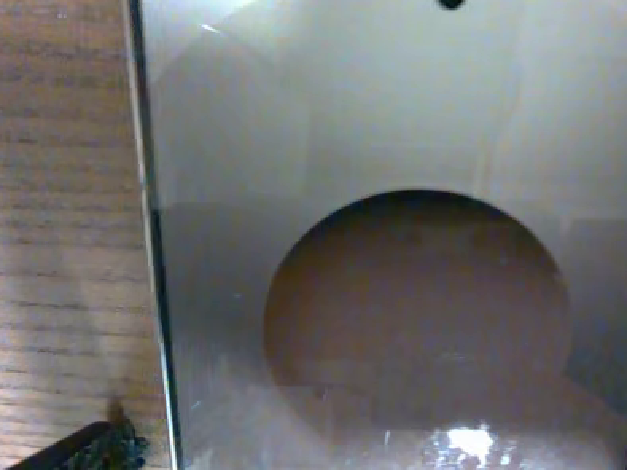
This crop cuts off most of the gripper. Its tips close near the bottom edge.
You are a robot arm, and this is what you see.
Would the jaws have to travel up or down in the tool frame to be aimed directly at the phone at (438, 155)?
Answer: Move the gripper up.
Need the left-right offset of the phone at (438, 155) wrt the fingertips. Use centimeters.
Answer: It's 1.1 centimeters to the right.
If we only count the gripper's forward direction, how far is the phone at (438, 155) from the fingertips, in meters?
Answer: About 0.006 meters along the axis.
